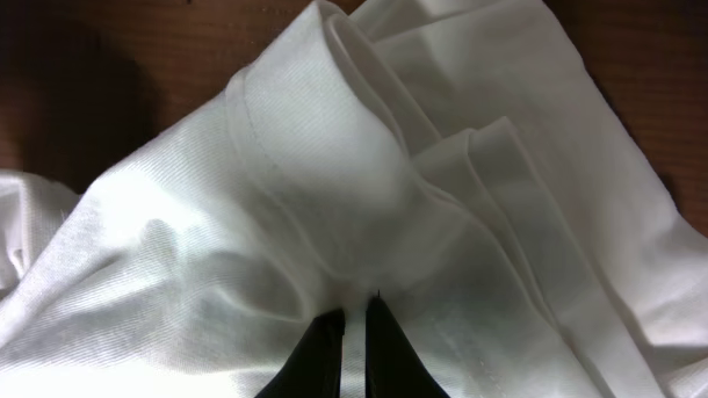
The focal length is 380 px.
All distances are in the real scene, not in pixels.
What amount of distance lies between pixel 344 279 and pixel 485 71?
0.075 metres

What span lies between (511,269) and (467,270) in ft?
0.045

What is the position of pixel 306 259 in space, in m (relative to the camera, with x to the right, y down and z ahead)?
(-0.012, 0.016, 0.099)

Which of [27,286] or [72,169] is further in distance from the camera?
[72,169]

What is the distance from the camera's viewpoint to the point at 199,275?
0.095 m

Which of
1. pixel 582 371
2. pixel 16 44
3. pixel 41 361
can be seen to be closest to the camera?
pixel 41 361

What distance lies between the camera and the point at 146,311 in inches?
3.71

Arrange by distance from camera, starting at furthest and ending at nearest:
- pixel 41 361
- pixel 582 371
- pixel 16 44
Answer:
pixel 16 44
pixel 582 371
pixel 41 361

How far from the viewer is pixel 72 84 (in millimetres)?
137

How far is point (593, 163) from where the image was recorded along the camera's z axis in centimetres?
11.7

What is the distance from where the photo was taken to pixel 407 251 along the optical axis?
102 mm

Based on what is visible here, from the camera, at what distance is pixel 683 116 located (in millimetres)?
124

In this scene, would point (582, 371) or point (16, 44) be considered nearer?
point (582, 371)

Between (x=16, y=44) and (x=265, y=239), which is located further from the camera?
(x=16, y=44)

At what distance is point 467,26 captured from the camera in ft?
0.371

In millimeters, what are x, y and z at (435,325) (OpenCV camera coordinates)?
(22, 34, 103)

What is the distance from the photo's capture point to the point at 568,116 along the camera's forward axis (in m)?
0.116

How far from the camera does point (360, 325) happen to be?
9.9 cm

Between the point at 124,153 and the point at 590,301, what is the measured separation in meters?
0.167

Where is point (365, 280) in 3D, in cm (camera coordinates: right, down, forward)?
(0.3, 2.2, 10.1)

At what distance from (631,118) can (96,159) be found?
0.629ft

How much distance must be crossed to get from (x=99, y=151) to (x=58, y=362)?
3.12 inches

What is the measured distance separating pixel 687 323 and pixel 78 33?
23.0cm
